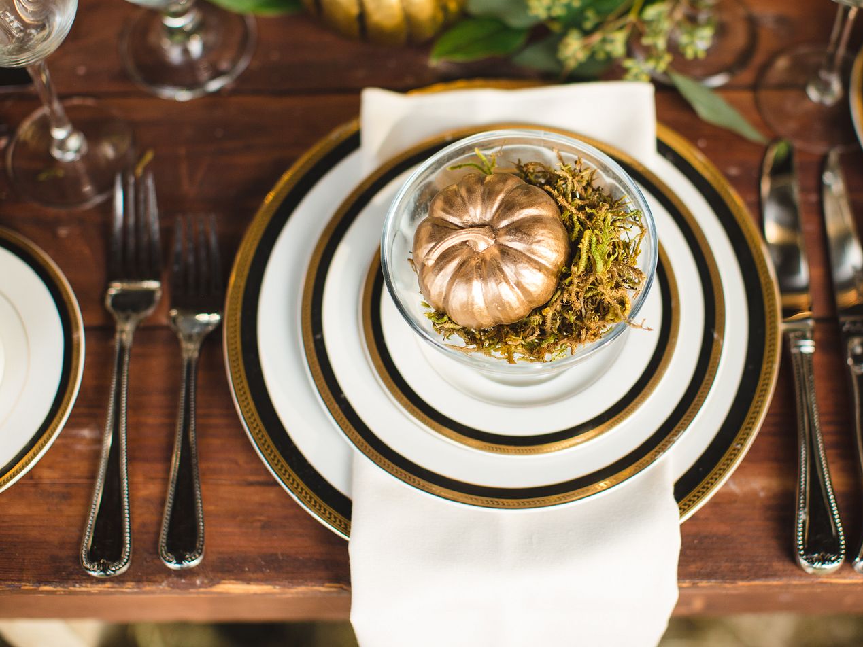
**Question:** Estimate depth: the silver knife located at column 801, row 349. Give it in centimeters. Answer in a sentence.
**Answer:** The range from the camera to the silver knife located at column 801, row 349 is 58.7 centimeters.

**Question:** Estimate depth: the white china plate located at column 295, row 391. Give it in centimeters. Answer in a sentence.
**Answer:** The range from the camera to the white china plate located at column 295, row 391 is 56.6 centimeters.

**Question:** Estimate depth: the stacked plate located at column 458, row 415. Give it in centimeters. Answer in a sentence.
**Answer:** The range from the camera to the stacked plate located at column 458, row 415 is 54.9 centimeters.

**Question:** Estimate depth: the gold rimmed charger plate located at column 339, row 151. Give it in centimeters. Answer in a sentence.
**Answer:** The range from the camera to the gold rimmed charger plate located at column 339, row 151 is 61.2 centimeters.

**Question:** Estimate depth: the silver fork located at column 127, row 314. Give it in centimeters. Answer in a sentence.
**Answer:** The range from the camera to the silver fork located at column 127, row 314 is 59.5 centimeters.

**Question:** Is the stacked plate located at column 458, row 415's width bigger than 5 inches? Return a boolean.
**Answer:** True

